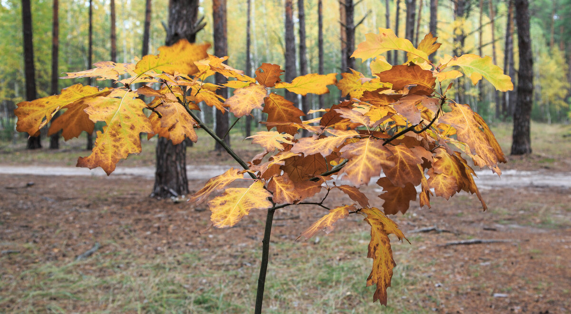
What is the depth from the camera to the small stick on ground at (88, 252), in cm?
329.7
